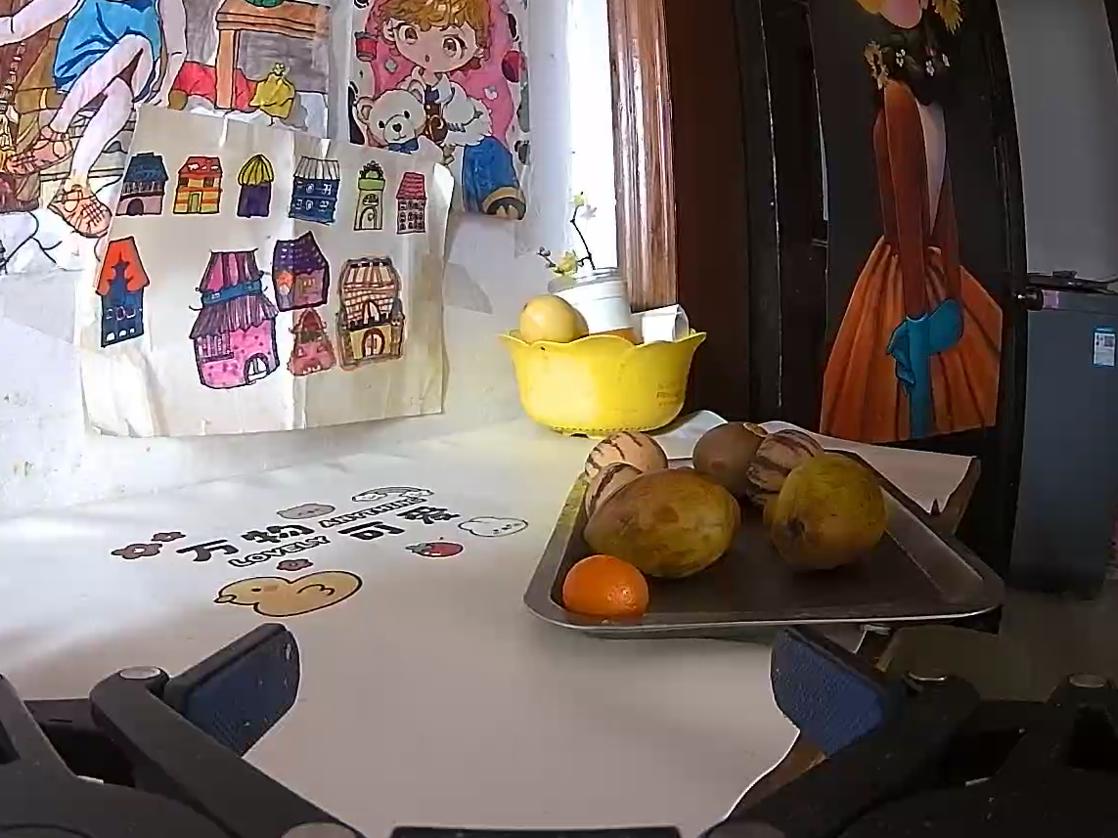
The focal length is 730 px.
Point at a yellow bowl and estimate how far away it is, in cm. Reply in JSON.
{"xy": [600, 383], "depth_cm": 67.8}
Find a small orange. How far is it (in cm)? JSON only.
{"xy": [604, 586], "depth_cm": 27.6}
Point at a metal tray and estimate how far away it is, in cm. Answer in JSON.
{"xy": [925, 577], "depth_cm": 30.4}
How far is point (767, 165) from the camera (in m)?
0.931
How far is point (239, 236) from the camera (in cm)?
54.0
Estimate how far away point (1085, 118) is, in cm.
171.2
